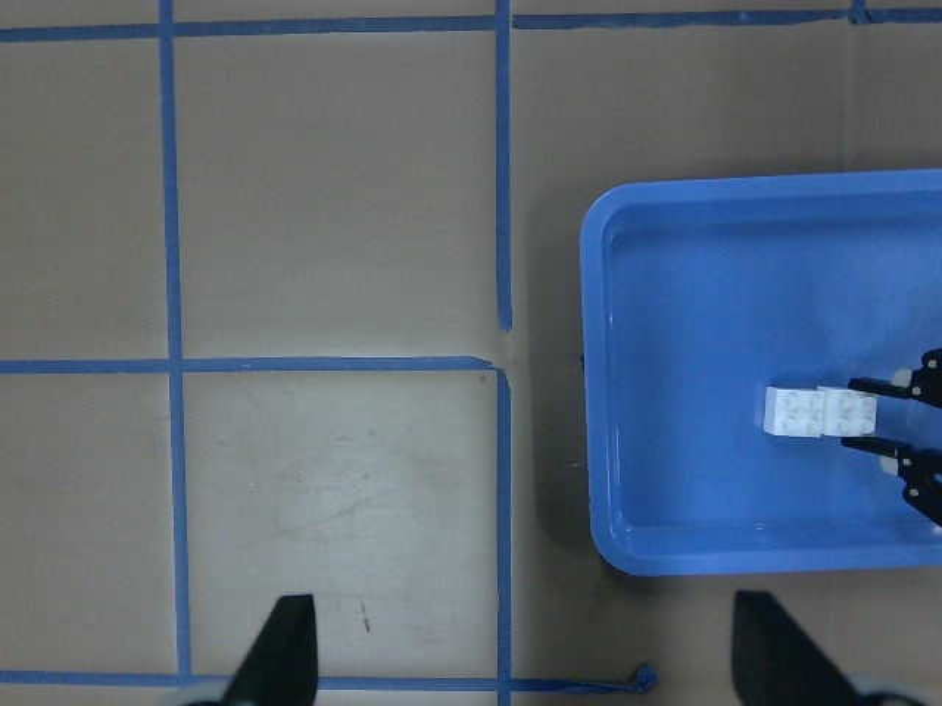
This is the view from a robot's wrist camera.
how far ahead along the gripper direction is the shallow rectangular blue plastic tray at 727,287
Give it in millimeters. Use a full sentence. To be level with the shallow rectangular blue plastic tray at 727,287, the gripper must still advance 334 millimeters.
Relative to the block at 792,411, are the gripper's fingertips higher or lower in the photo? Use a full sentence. The gripper's fingertips are lower in the photo.
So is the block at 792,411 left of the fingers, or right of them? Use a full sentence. To line up with the block at 792,411, the gripper must shift right.
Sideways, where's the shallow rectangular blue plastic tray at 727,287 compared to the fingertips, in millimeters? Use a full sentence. Centering the tool tip on the shallow rectangular blue plastic tray at 727,287 calls for a sideways translation of 164 millimeters right.
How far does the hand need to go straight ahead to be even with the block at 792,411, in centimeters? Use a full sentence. Along the gripper's pointing direction, the block at 792,411 lies ahead of the fingertips by 31 centimeters.
